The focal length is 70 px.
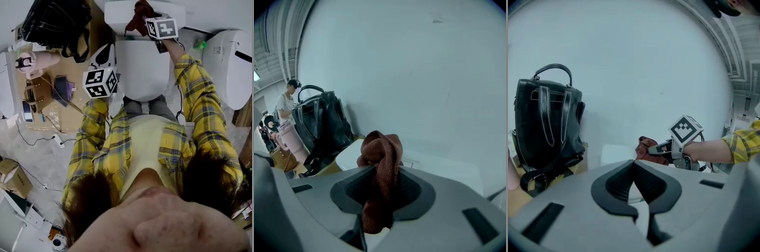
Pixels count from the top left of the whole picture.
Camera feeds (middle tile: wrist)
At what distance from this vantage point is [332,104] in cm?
31.2

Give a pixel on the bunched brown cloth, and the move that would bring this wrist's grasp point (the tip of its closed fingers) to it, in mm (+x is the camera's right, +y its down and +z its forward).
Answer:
(380,152), offset (2, -15, 0)

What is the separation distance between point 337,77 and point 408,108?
1.418ft

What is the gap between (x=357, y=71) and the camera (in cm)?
27.3

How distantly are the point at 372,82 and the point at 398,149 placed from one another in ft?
0.854

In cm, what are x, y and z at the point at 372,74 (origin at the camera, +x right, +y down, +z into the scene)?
(-2.8, -18.7, 24.2)

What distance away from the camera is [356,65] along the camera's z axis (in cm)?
25.7

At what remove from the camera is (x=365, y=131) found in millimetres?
418

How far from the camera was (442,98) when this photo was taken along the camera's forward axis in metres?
0.154

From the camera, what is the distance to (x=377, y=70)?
0.736 feet

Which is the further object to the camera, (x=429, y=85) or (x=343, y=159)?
(x=343, y=159)

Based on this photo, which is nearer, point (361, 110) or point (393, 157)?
point (393, 157)

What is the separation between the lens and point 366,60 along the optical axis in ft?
0.745

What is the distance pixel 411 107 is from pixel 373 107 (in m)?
0.159

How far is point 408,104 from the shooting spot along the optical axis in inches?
8.56

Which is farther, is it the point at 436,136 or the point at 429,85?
the point at 436,136

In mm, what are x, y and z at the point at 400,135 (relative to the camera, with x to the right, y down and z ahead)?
(82, 36, 285)

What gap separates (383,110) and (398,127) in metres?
0.088
